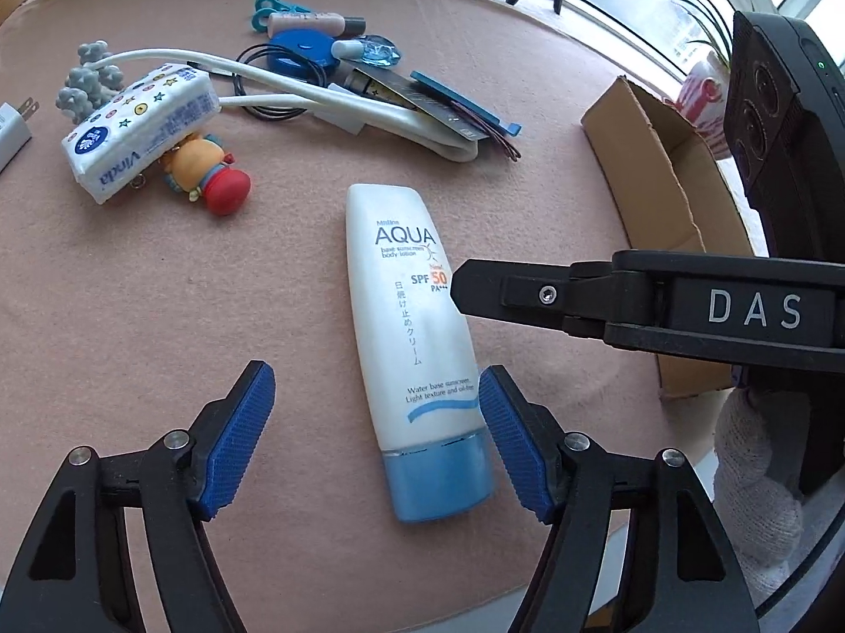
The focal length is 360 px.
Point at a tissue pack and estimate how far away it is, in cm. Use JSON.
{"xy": [140, 134], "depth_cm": 12.2}
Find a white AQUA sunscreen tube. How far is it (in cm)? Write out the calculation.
Position in the image: (411, 322)
Edges: (359, 359), (470, 337)
Size in the image = √((470 - 359)² + (359 - 337)²) = 113 px
Real size ≈ 4.3 cm
Depth = focal length · real size / size in the image = 360 · 4.3 / 113 = 13.7 cm
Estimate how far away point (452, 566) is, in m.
0.119
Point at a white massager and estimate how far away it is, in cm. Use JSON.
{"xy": [317, 105], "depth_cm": 17.7}
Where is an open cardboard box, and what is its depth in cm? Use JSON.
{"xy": [663, 199], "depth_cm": 19.0}
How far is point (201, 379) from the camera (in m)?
0.127
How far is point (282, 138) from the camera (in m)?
0.180
